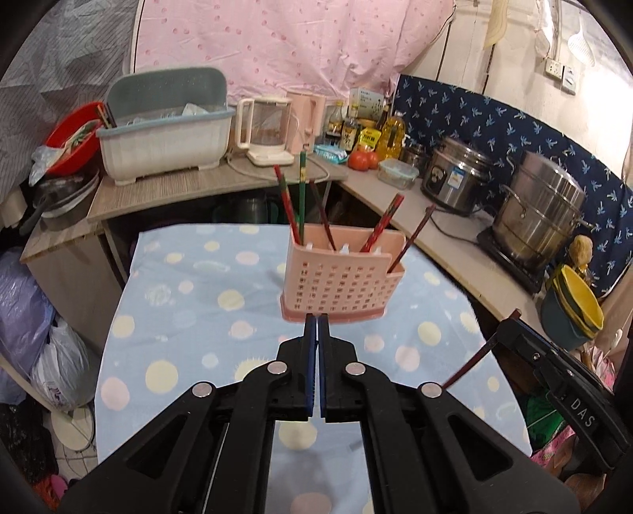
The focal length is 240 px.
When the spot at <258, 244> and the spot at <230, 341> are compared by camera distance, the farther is the spot at <258, 244>.
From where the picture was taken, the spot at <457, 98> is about 0.84 meters away.
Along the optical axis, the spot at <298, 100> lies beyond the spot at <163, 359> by 0.46 meters.
